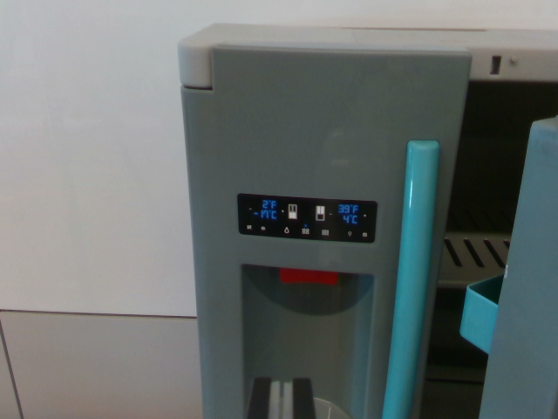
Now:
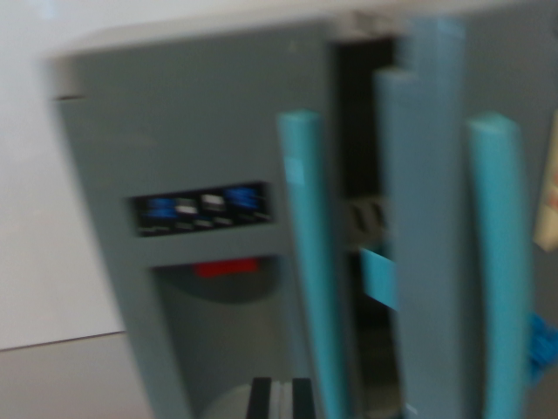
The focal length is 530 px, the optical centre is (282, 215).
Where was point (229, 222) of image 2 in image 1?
[329, 234]
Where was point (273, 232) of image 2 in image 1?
[370, 253]
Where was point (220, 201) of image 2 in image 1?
[326, 213]
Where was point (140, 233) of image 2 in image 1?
[242, 230]
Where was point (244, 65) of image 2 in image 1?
[387, 88]
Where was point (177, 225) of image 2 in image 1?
[279, 229]
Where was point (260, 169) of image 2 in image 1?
[374, 190]
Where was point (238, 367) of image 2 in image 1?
[292, 376]
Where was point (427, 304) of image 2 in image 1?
[526, 353]
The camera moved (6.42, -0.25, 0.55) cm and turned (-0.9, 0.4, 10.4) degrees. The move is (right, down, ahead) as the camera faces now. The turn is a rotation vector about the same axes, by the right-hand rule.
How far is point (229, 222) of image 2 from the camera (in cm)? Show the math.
Same point in image 1: (329, 234)
Lens distortion: small
With the camera's turn undone = (329, 234) rotated by (0.9, -0.4, -10.4) degrees = (327, 217)
Shift in x = 327 − 229 = 98 px
Pixels from centre = 327 − 282 = 45 px
Depth = (focal length × move right − pixels from centre × move ahead) / shift = (530 × 6.42 − 45 × 0.55) / 98 = (3402.6 − 24.75) / 98 = 3377.85 / 98 = 34.5 cm
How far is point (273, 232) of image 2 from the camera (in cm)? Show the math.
Same point in image 1: (370, 253)
Lens distortion: small
With the camera's turn undone = (370, 253) rotated by (0.9, -0.4, -10.4) degrees = (371, 229)
Shift in x = 371 − 273 = 98 px
Pixels from centre = 371 − 282 = 89 px
Depth = (focal length × move right − pixels from centre × move ahead) / shift = (530 × 6.42 − 89 × 0.55) / 98 = (3402.6 − 48.95) / 98 = 3353.65 / 98 = 34.2 cm
